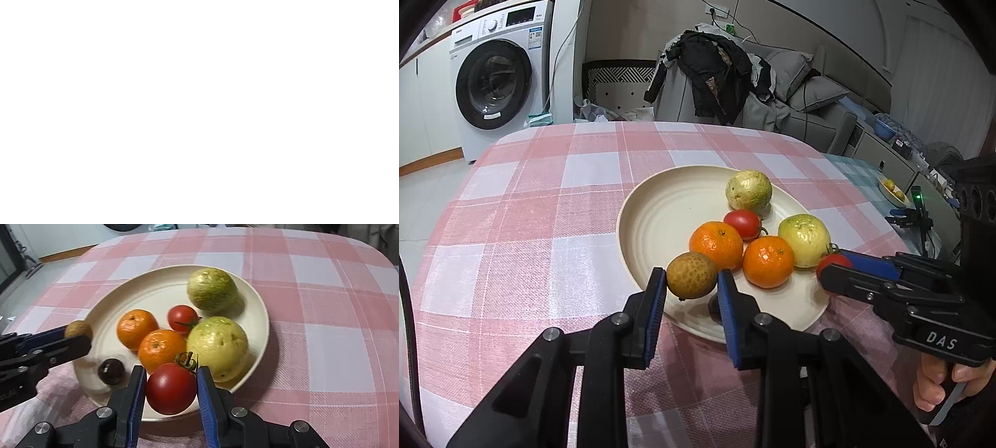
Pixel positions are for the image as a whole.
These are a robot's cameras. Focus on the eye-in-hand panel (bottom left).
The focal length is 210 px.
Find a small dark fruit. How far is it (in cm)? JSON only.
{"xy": [111, 370], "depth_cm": 17.9}
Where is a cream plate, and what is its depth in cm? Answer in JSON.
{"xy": [161, 288], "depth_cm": 27.6}
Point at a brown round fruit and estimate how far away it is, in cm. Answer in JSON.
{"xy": [78, 330], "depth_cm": 17.3}
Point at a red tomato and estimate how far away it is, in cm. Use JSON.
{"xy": [183, 316], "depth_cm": 20.1}
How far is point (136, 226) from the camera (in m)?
1.271
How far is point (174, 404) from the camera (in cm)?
10.6
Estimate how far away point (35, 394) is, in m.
0.103
